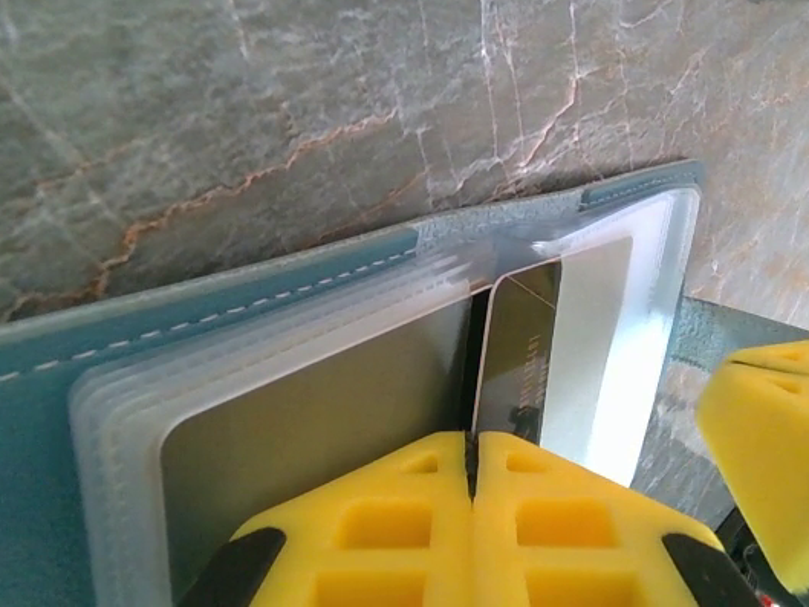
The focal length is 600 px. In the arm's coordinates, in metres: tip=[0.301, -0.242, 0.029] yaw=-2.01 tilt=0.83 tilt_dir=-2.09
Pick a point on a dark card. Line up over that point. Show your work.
Dark card: pixel (520, 358)
Spot straight below the gripper: (444, 444)
Gap right in the picture: about 0.018 m
Gap up in the picture: about 0.007 m
Picture right, in the arm's axes = (cos(yaw), sin(yaw)) = (cos(-2.01), sin(-2.01)) = (-0.425, -0.905)
Picture up, in the arm's axes = (-sin(yaw), cos(yaw)) = (0.905, -0.425)
Move = gap right * picture right + gap up * picture up = 0.018 * (-0.425, -0.905) + 0.007 * (0.905, -0.425) = (-0.001, -0.019) m
Goal = tip + move = (0.301, -0.242) + (-0.001, -0.019) = (0.300, -0.261) m
Distance to move = sqrt((-0.001)^2 + (-0.019)^2) = 0.019 m
Lined up already (within 0.02 m)? 0.019 < 0.02, so yes
